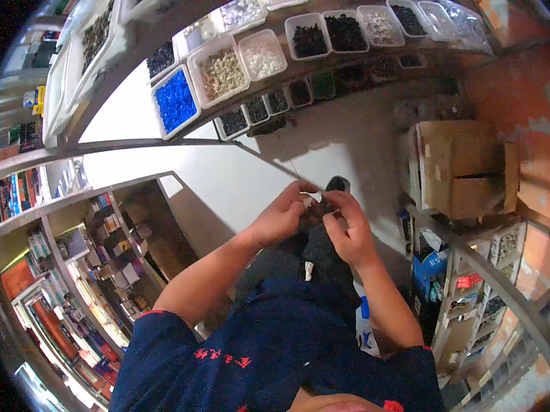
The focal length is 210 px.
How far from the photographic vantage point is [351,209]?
1.171ft

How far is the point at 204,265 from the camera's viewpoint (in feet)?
1.15

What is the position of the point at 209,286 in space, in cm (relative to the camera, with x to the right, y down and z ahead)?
(-11.6, 13.8, 33.5)

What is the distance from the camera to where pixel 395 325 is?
1.000 ft

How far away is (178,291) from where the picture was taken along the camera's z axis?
323 millimetres

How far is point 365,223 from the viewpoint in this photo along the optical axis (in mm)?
353

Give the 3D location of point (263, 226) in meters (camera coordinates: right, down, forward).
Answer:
(-0.020, 0.035, 0.361)

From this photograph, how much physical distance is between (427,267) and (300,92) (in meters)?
1.16

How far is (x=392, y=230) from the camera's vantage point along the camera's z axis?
1250mm

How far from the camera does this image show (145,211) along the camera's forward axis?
1383mm

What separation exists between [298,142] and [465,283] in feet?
3.92

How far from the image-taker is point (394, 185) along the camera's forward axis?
42.65 inches

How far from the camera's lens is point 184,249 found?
1.41m

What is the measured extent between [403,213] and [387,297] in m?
0.95

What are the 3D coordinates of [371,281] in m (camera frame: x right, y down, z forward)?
(0.179, 0.143, 0.347)
